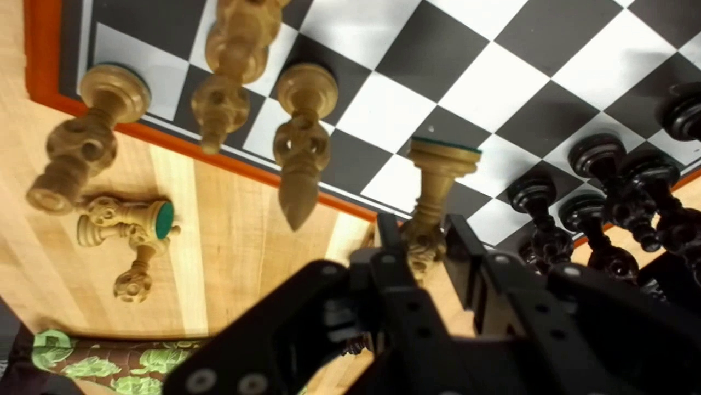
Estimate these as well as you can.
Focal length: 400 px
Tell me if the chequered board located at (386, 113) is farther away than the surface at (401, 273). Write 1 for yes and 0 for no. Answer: 1
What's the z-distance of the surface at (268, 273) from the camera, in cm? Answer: 37.1 cm.
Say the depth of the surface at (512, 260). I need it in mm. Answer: 127 mm.
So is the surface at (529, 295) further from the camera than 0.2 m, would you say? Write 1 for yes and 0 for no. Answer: 0
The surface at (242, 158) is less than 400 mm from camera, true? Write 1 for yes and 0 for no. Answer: 1
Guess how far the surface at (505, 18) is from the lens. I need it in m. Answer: 0.177 m.
